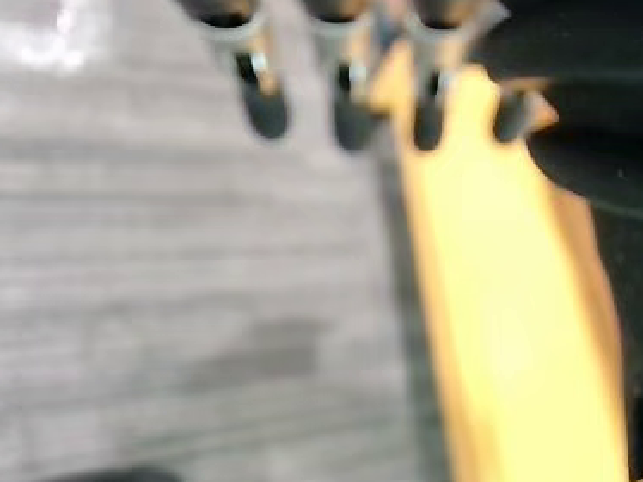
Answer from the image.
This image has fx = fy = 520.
distance from camera to the surface at column 239, row 150? about 69.6 centimetres
how far apart the surface at column 79, row 114 and the surface at column 159, row 155 about 9.6 centimetres
Which of the surface at column 478, row 19 and the surface at column 255, row 265 is at the front, depth-wise? the surface at column 478, row 19
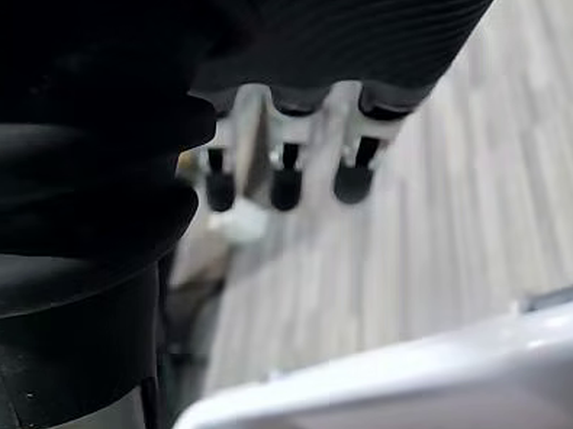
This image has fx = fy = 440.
distance from camera to the surface at column 473, row 121? about 94.2 centimetres
how far apart the surface at column 9, row 226 and the surface at column 283, row 73 about 5.9 centimetres
Which of the surface at column 283, row 73 and the surface at column 443, row 387 is at the front, depth-wise? the surface at column 283, row 73
